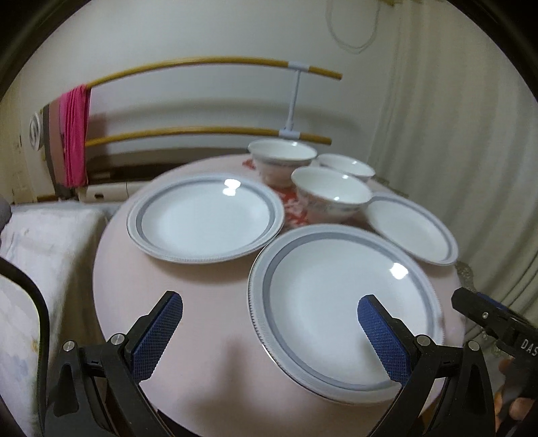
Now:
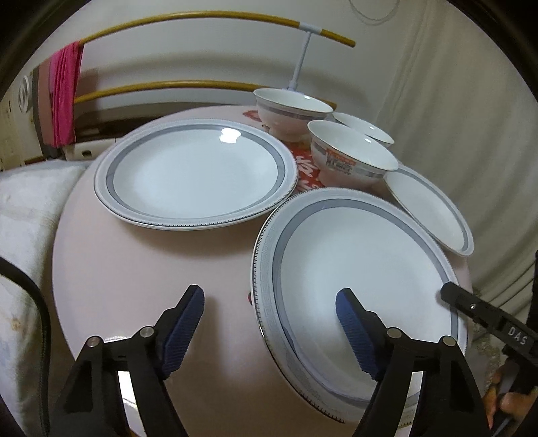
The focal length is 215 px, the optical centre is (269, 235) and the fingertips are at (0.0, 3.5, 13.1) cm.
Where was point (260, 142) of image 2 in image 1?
[254, 191]
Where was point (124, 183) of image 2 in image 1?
[150, 226]
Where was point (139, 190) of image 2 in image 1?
[162, 232]
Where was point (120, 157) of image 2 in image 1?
[145, 206]
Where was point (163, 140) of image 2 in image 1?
[178, 193]
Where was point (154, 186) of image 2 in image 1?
[174, 229]
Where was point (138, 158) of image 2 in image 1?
[160, 207]
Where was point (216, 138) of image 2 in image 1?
[220, 190]
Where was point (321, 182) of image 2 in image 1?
[308, 220]
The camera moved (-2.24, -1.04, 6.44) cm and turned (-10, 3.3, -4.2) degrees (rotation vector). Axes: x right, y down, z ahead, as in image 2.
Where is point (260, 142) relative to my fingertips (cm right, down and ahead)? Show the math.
Match in image 1: (254, 191)
Lens distortion: too large to triangulate
Depth ≈ 25.0 cm
Right of the camera ≈ -1.2 cm
Down from the camera ≈ -11.7 cm
From the fingertips = (right, down, depth) - fingertips = (-1.2, -11.7, 25.0) - (0.0, 3.5, 13.1) = (-1.2, -15.2, 11.9) cm
Is that point where the fingertips would close? no
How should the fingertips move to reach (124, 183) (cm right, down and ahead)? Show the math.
Match in image 1: (150, 226)
Lens distortion: too large to triangulate
Depth ≈ 17.9 cm
Right of the camera ≈ -14.8 cm
Down from the camera ≈ -5.4 cm
From the fingertips = (right, down, depth) - fingertips = (-14.8, -5.4, 17.9) - (0.0, 3.5, 13.1) = (-14.8, -8.9, 4.8) cm
Is that point where the fingertips would close? no
